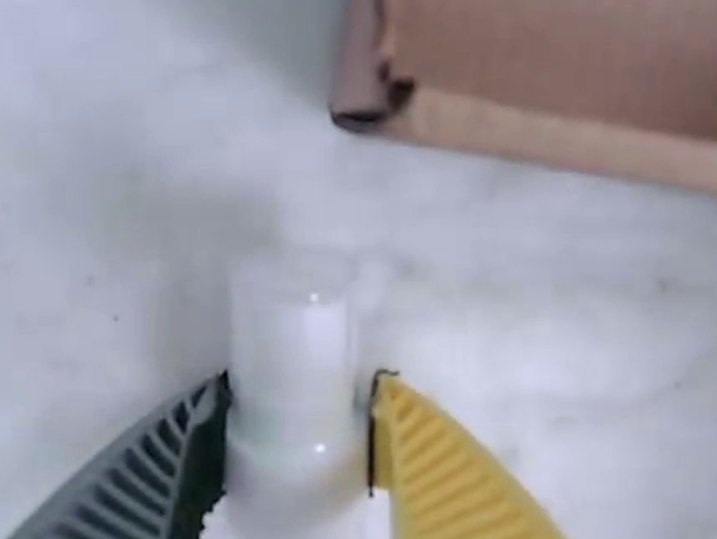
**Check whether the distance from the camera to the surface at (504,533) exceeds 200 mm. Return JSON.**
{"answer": false}

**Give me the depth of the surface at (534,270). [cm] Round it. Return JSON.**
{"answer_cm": 14}

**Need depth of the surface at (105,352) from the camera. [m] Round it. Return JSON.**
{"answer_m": 0.14}

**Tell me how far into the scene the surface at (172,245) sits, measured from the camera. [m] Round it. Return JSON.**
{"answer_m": 0.13}

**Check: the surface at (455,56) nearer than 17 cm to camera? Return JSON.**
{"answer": true}

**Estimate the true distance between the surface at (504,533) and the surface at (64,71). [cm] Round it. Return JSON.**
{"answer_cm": 10}

